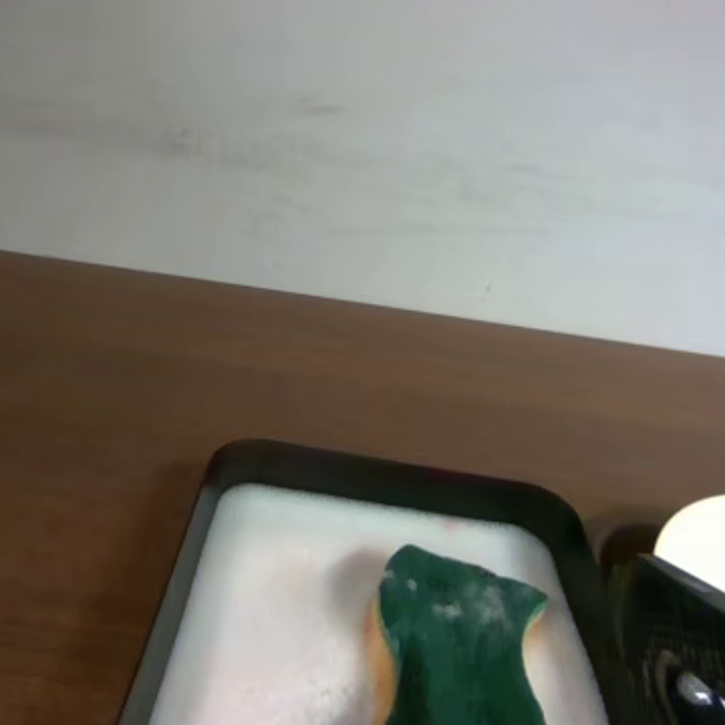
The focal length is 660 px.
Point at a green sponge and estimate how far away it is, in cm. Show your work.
Pixel: (450, 617)
Endpoints: (367, 635), (522, 635)
Span in pixels = 522 - 367 = 155 px
Actual span ≈ 6.2 cm
Distance from the camera = focal length · actual span / span in pixels = 660 · 6.2 / 155 = 26.4 cm
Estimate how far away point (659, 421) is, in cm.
47.0
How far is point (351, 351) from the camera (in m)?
0.51
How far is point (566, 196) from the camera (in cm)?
53.1
